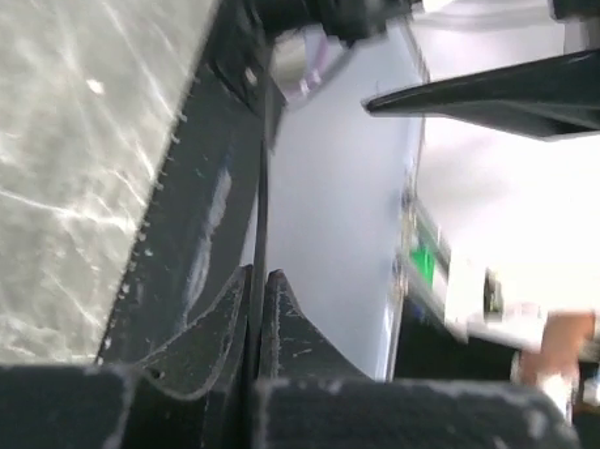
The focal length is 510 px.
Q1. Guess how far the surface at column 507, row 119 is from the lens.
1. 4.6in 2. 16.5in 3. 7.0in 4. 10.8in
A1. 3

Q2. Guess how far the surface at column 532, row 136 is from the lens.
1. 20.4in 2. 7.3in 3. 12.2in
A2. 2

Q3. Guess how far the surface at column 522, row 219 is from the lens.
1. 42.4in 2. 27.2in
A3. 1

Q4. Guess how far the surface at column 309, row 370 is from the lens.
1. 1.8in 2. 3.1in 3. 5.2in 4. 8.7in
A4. 2

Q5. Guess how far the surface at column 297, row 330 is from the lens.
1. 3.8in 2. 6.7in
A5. 1

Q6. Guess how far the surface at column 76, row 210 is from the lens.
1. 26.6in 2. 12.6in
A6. 2

